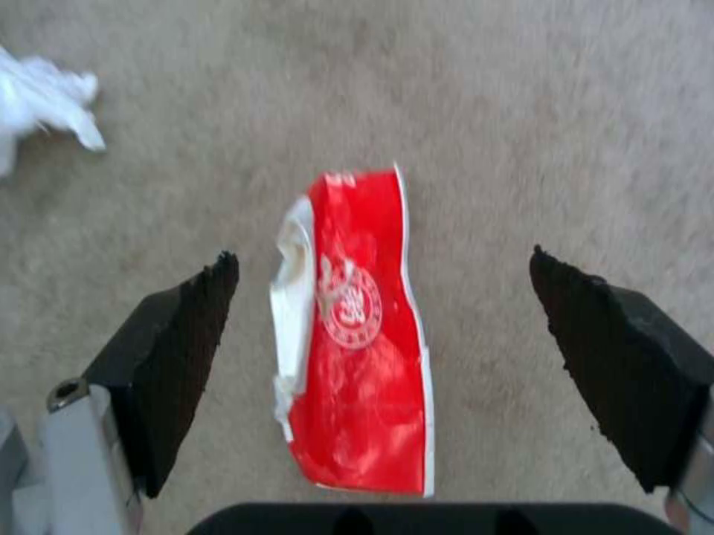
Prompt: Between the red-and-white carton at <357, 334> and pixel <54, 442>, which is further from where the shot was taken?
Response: red-and-white carton at <357, 334>

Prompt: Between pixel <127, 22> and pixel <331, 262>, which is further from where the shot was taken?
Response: pixel <127, 22>

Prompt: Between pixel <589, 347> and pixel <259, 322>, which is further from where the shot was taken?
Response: pixel <259, 322>

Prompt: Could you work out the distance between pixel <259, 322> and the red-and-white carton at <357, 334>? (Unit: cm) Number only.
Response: 7.7

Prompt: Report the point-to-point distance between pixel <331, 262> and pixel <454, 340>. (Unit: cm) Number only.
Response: 9.7

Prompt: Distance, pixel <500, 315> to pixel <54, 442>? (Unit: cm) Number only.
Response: 25.0

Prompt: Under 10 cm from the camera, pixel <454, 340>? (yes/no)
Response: no

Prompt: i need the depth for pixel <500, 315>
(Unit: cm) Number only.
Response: 25.9

